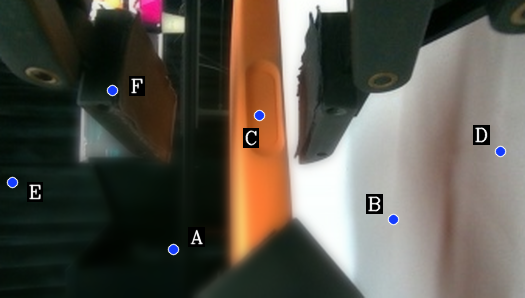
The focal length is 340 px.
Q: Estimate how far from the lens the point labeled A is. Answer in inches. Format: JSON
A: {"value_in": 67.0}
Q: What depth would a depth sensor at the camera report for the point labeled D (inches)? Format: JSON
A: {"value_in": 4.2}
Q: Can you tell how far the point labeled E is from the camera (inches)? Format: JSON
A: {"value_in": 83.0}
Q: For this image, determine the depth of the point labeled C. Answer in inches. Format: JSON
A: {"value_in": 4.1}
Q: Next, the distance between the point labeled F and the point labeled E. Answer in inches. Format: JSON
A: {"value_in": 100.3}
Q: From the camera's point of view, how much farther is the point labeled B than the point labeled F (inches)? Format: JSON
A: {"value_in": 3.5}
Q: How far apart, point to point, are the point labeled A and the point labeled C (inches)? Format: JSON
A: {"value_in": 68.5}
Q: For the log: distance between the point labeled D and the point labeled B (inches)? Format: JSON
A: {"value_in": 2.6}
